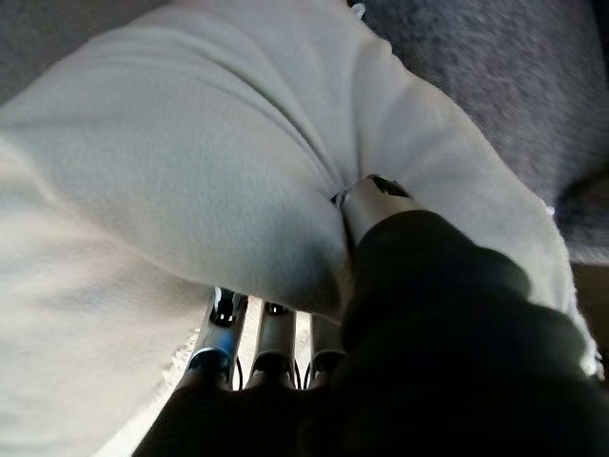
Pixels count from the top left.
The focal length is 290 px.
(1) Determine the additional camera distance of the surface at column 563, row 204 over the surface at column 393, row 33.
Solution: 2.8 inches
(2) I'd like the distance from the camera to the surface at column 223, row 217.
Solution: 3.3 inches
(3) How far do you reckon the surface at column 393, row 33 is from the surface at column 563, row 204?
Solution: 9.6 inches
